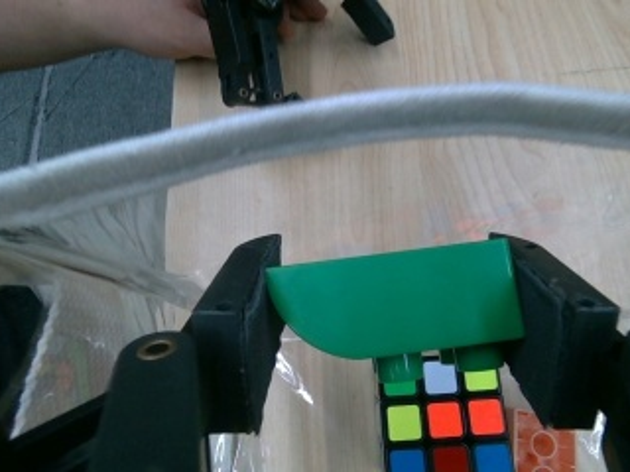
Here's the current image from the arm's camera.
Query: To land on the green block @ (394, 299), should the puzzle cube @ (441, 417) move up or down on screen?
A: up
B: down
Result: A
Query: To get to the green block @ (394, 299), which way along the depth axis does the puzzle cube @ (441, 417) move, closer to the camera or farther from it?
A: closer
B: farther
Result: A
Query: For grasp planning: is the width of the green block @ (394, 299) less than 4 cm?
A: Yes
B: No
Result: A
